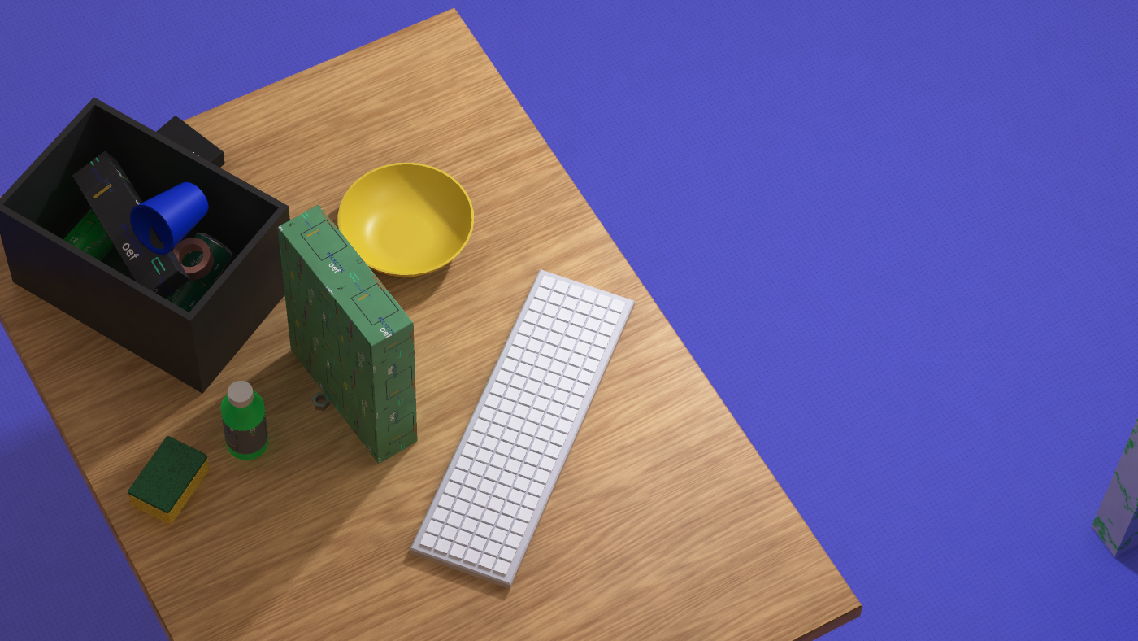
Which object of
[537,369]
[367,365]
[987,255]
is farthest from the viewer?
[987,255]

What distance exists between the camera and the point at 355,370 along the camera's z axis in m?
3.13

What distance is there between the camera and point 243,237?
11.039 feet

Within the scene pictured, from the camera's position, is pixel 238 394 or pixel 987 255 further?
pixel 987 255

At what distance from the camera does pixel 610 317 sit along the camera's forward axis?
3.36m

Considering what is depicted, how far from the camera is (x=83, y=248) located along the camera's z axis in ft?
10.98

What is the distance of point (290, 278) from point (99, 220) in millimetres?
289

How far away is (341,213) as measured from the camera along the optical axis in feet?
11.15

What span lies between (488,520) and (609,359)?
276 mm

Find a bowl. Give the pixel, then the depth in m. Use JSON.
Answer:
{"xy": [406, 219], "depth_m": 3.445}

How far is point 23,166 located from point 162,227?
1389mm

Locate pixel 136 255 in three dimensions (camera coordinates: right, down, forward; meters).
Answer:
(-0.532, -0.081, 3.262)

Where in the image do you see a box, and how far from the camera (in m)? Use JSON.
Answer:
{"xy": [349, 333], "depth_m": 3.071}

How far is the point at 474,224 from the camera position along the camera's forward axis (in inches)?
135.76

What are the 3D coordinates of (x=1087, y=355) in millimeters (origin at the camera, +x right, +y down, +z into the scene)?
(871, 59, 4448)

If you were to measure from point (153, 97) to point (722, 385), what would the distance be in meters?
1.14

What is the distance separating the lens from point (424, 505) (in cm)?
322.6

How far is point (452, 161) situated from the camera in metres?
3.50

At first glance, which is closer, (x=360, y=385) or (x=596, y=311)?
(x=360, y=385)
